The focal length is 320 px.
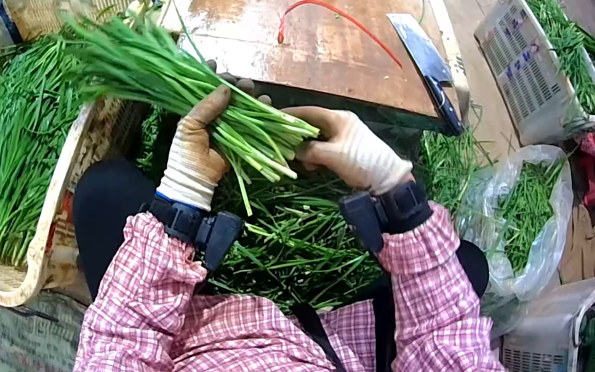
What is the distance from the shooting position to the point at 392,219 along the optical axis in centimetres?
34.5

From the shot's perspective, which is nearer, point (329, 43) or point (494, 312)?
point (329, 43)

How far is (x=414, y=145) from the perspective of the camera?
0.830 meters

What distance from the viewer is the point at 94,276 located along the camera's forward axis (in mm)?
344

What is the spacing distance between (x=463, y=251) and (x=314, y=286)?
32.8 centimetres

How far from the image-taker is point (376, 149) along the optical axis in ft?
1.100

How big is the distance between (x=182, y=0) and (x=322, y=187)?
437 mm

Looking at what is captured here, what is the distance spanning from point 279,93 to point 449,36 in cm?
44.0

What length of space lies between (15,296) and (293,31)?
629 mm

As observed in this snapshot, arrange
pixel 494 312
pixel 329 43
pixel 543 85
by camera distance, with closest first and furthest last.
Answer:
pixel 329 43, pixel 494 312, pixel 543 85

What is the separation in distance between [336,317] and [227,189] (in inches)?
13.38

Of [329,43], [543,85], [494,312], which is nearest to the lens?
[329,43]

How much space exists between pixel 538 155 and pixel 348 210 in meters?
0.937

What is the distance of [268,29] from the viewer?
1.638ft

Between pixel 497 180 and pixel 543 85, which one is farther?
pixel 543 85

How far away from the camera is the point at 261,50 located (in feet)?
1.582

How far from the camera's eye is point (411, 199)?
0.334m

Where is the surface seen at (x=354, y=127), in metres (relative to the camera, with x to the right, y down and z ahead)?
(0.063, -0.063, 0.346)

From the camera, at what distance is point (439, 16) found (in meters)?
0.661

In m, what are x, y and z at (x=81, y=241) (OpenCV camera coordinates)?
(-0.272, 0.079, 0.343)

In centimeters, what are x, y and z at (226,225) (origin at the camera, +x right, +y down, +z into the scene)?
(-7.9, 4.5, 35.4)

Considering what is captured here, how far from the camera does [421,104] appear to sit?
21.27 inches
